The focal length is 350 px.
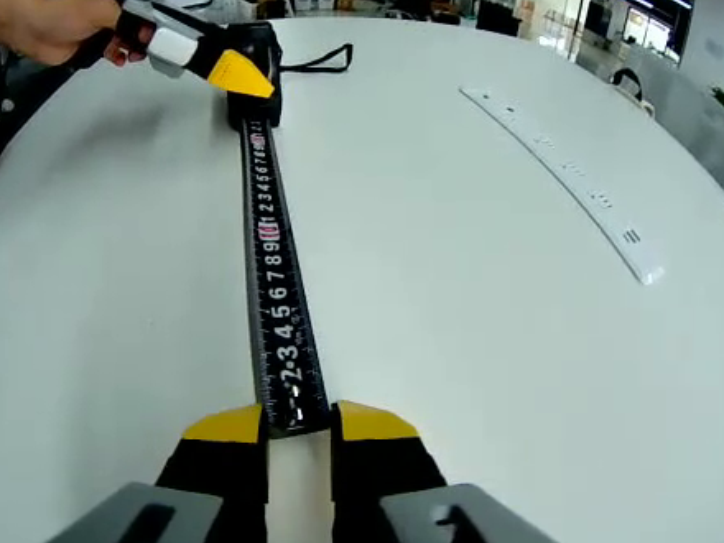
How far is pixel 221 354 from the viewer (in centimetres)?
14.0

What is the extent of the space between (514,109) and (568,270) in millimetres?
246

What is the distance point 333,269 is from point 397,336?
48 mm

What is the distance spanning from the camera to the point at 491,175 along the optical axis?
0.820ft

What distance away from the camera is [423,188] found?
228 mm

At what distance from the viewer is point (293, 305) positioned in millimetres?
149

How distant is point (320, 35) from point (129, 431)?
1.942 ft

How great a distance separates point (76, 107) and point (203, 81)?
0.18 m

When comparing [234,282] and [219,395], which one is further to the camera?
[234,282]

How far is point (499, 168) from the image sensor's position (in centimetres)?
25.8

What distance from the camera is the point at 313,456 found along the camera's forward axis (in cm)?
11.9

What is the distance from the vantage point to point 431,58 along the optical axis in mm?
440

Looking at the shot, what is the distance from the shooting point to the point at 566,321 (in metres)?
0.17

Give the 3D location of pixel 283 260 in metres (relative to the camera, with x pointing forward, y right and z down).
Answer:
(0.164, -0.037, -0.005)

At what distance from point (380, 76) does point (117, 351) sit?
38.0 cm

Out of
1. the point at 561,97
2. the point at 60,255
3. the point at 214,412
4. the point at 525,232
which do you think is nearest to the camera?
the point at 214,412

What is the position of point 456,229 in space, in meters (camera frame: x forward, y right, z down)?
(0.206, 0.058, -0.024)

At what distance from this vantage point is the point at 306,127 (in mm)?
265

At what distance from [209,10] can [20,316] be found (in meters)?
1.27

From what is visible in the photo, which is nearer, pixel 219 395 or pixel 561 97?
pixel 219 395

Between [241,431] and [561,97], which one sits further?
[561,97]

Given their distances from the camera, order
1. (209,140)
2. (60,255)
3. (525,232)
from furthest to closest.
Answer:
1. (209,140)
2. (525,232)
3. (60,255)

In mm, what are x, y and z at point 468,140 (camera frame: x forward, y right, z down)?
(281, 97, -111)
